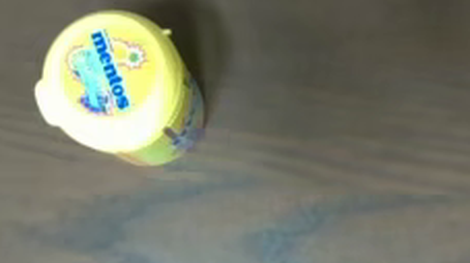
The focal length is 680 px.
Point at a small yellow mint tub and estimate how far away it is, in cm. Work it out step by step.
Pixel: (119, 94)
Endpoints: (103, 149), (150, 21)
Size in the image = sqrt((150 - 103)^2 + (149 - 21)^2) = 136 px
Physical size ≈ 5.4 cm
Depth = focal length * physical size / size in the image = 680 * 5.4 / 136 = 27.0 cm
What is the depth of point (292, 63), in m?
0.354
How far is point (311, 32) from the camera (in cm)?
35.5
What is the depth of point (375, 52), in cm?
35.3
